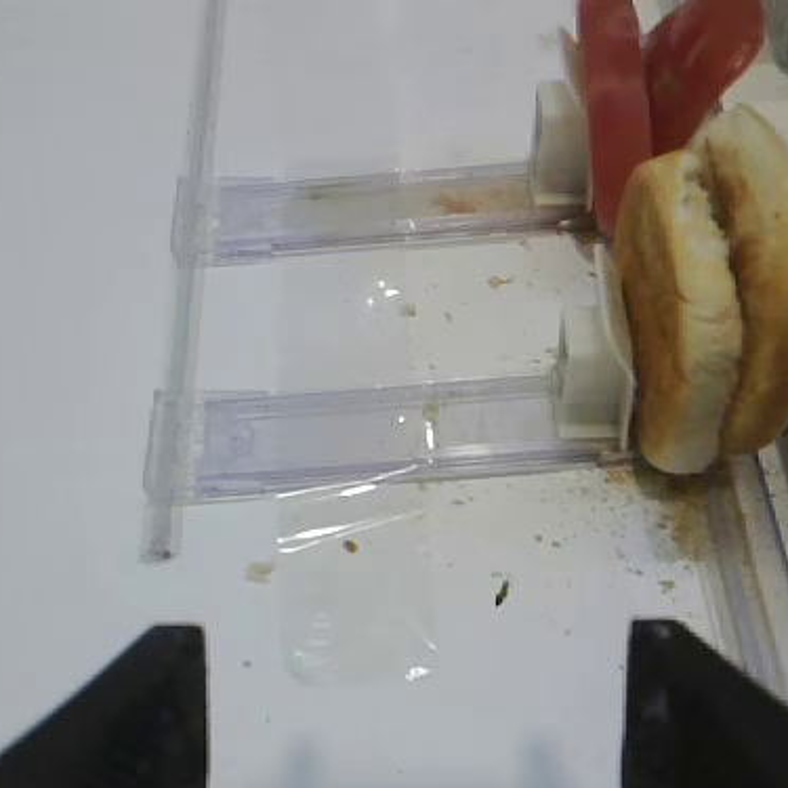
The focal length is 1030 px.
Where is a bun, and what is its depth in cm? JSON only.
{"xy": [683, 305], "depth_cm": 25.2}
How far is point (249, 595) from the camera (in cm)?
30.4
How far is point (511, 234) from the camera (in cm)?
37.6
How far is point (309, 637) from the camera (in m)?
0.295
